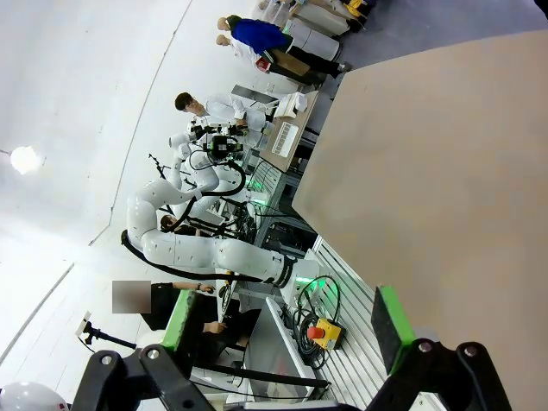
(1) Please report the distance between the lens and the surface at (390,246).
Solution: 24.4 in
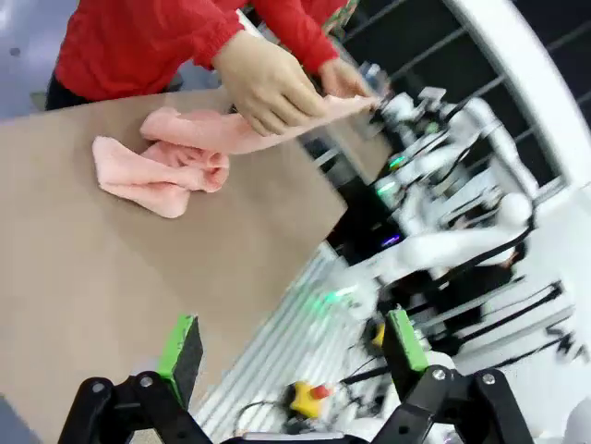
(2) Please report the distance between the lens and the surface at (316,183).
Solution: 46.4 in
